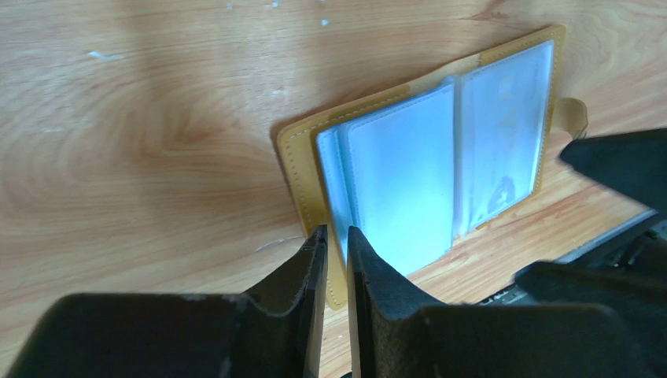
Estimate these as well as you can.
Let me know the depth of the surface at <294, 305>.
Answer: The surface at <294, 305> sits about 67 mm away.
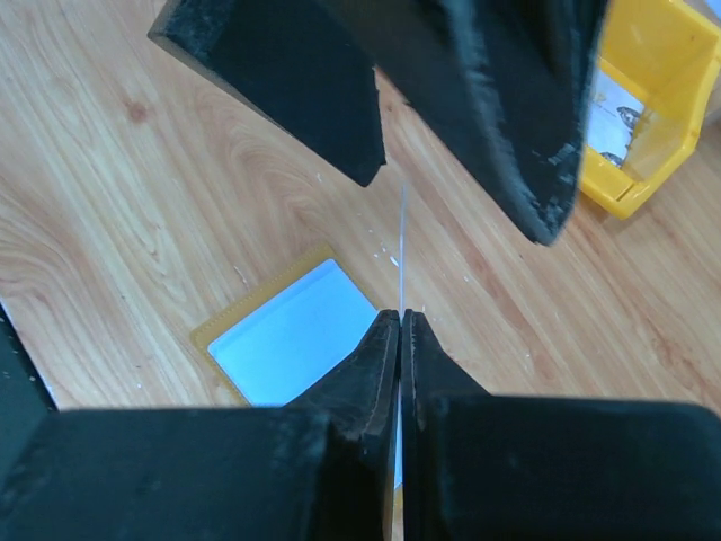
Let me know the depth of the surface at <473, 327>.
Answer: The surface at <473, 327> sits about 332 mm away.
